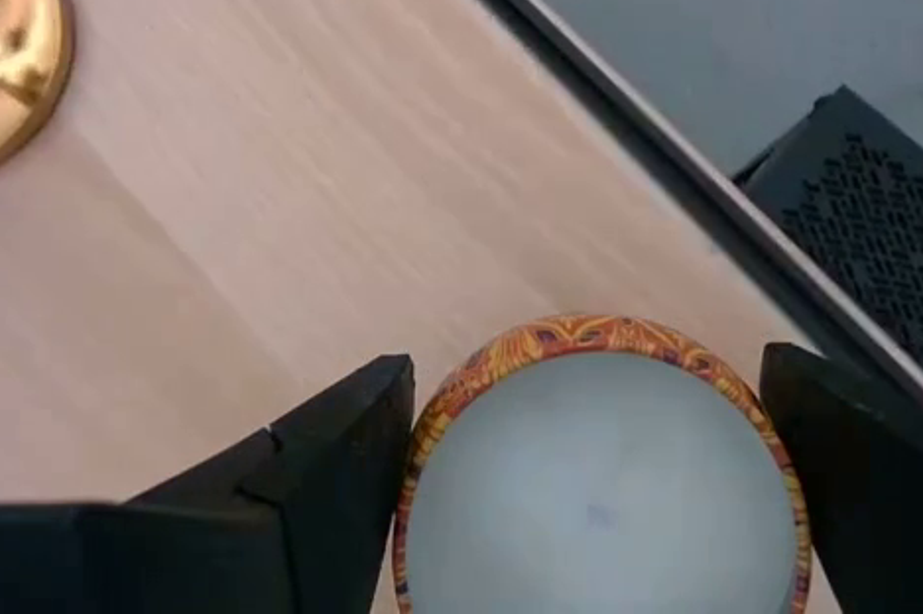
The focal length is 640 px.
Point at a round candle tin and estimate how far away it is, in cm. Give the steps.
Pixel: (599, 467)
Edges: (408, 464), (792, 464)
Size in the image = 792 − 408 = 384 px
Real size ≈ 5.5 cm
Distance from the camera = focal length × real size ÷ size in the image = 640 × 5.5 ÷ 384 = 9.2 cm
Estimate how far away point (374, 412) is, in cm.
8.1
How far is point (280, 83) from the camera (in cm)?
14.8
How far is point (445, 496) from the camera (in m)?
0.091
